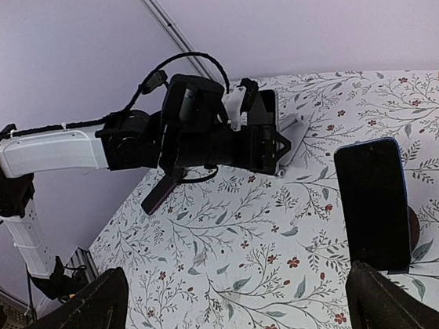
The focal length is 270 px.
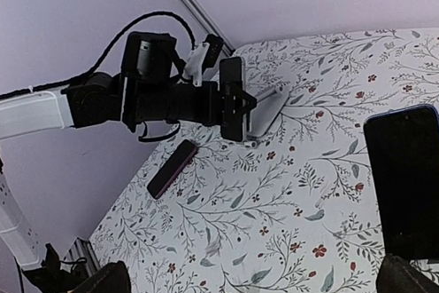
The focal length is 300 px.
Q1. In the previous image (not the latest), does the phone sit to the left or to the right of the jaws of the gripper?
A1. right

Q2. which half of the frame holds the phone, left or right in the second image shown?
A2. right

